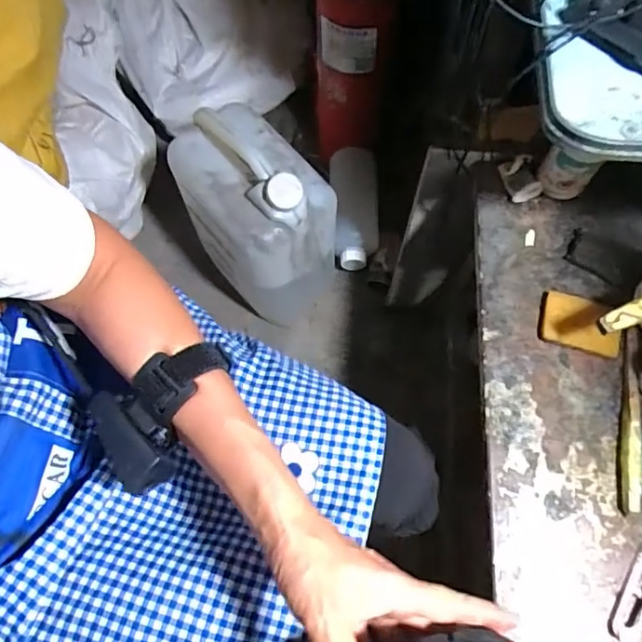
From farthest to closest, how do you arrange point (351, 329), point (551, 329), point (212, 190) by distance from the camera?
point (351, 329) > point (212, 190) > point (551, 329)

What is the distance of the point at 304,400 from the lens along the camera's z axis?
1.378ft

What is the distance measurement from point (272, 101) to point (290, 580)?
0.907 meters

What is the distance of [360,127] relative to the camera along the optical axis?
2.842ft

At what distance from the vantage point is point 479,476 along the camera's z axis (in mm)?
776

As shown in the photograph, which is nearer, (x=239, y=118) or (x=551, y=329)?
(x=551, y=329)

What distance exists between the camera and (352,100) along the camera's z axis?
841mm

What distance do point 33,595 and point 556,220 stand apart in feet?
1.818

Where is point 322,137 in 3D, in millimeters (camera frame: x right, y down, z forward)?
(3, -338, 966)

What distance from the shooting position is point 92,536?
389 mm

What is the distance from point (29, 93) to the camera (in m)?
0.626

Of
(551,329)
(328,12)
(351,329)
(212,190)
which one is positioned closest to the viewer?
(551,329)

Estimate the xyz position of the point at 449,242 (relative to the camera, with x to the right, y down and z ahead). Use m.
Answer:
(0.176, -0.108, 0.718)

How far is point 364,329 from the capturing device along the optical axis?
901 mm

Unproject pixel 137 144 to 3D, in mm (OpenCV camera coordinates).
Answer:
(-302, -290, 863)

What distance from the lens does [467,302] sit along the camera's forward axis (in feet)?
2.510

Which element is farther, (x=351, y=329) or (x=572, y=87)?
(x=351, y=329)

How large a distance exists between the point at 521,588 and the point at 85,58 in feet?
3.156

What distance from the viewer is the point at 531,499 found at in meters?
0.452

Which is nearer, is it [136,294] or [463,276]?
[136,294]

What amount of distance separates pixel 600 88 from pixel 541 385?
0.252m

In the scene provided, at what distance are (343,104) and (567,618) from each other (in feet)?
2.472

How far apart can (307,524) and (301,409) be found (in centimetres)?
12.8
